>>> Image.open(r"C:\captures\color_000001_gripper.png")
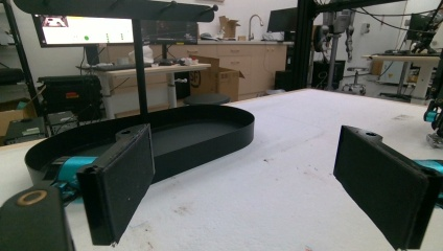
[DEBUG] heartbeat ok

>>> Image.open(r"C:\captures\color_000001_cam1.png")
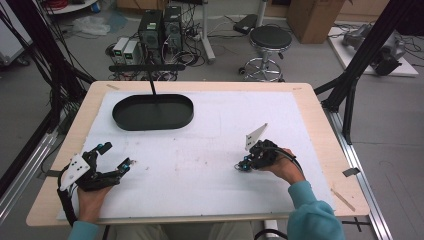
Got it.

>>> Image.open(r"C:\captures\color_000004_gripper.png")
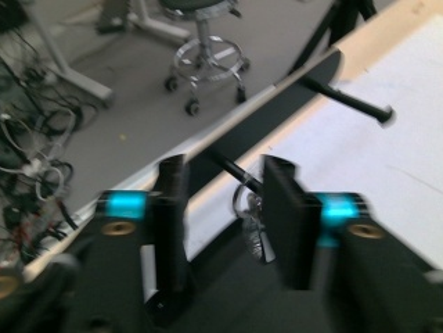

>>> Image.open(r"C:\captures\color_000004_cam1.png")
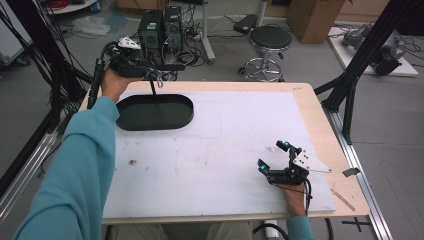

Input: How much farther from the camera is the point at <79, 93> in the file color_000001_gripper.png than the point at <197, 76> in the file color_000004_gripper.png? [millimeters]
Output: 760 millimetres.
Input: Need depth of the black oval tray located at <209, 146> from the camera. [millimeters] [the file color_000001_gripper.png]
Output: 273 millimetres.
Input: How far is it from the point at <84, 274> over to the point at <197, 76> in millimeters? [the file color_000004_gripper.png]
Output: 1585 millimetres.
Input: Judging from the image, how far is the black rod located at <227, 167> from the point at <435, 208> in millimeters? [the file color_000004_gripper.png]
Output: 279 millimetres.
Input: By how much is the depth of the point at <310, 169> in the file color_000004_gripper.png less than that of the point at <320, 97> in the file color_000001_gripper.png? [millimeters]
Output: 285 millimetres.
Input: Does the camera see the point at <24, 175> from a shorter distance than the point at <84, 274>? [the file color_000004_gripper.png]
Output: No.
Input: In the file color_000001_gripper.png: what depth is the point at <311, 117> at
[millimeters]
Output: 451 millimetres.
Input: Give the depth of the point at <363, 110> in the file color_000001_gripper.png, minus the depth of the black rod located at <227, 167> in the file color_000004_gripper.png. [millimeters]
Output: 370 millimetres.
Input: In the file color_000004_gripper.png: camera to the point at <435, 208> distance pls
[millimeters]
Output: 315 millimetres.
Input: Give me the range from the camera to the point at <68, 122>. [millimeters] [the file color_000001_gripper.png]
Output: 1439 millimetres.
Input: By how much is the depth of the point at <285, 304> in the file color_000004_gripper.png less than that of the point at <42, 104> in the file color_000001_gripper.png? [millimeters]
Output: 1970 millimetres.
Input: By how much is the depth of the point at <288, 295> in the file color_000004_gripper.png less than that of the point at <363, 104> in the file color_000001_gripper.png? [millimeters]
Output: 284 millimetres.
